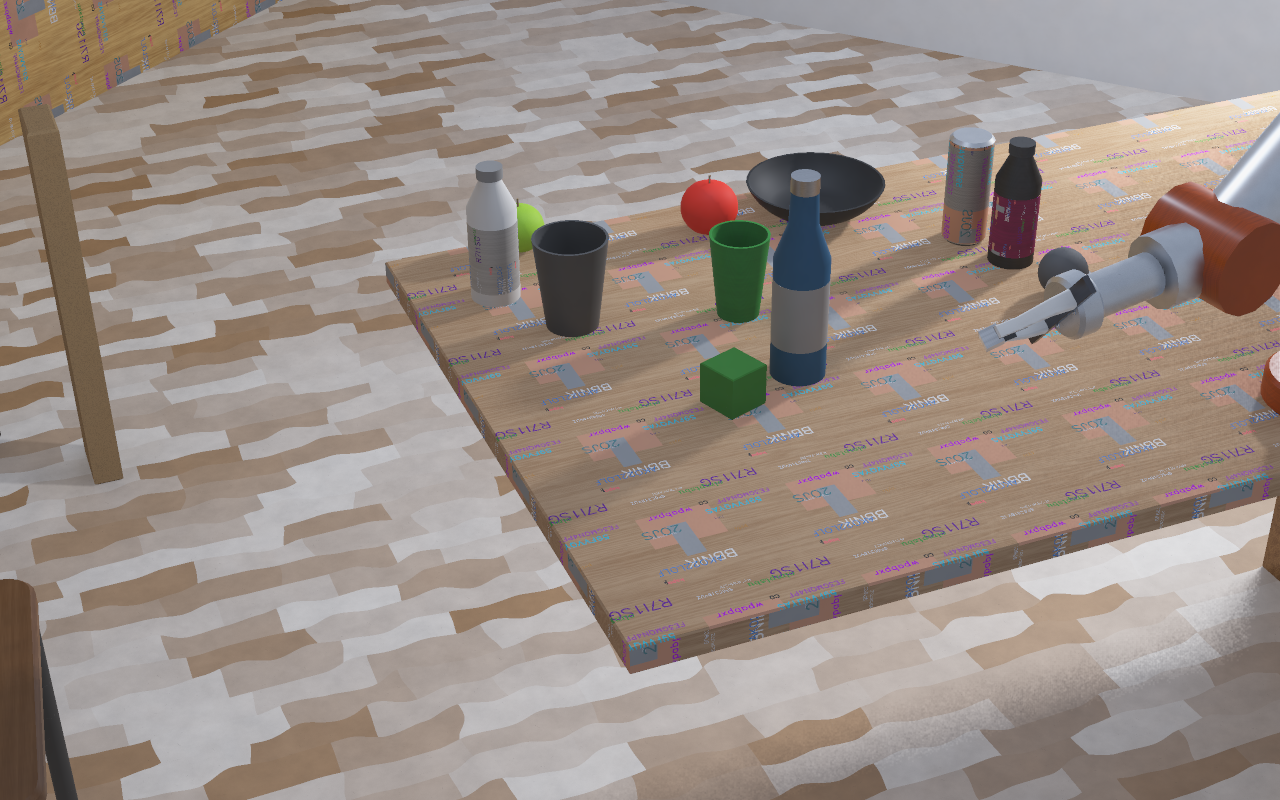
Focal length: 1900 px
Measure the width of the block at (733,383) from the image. 0.07 m.
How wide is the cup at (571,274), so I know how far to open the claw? 0.07 m.
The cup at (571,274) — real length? 0.13 m.
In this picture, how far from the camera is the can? 2.23 m.
